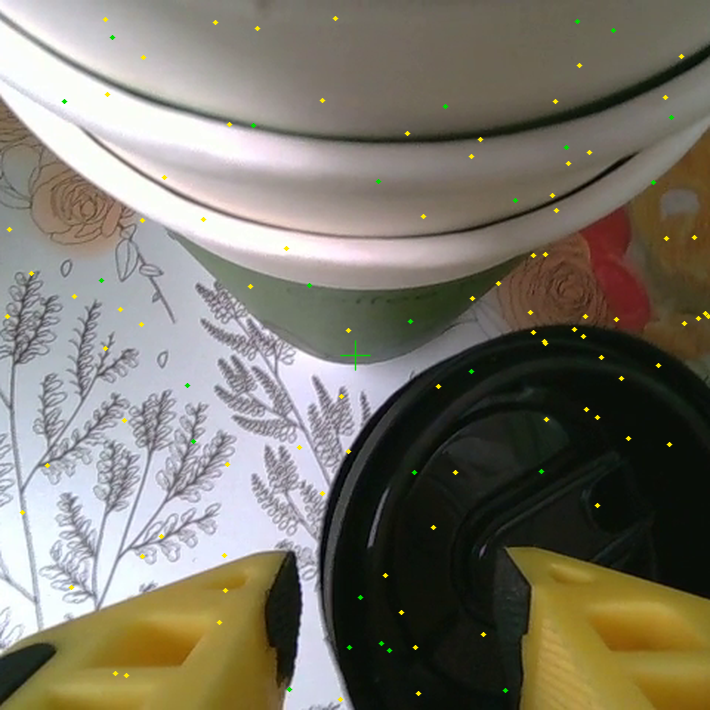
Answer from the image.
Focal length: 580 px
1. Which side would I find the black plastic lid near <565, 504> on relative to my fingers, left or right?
Right, as far as I can tell.
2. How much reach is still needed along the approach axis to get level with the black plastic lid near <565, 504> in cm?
Roughly 2.8 cm.
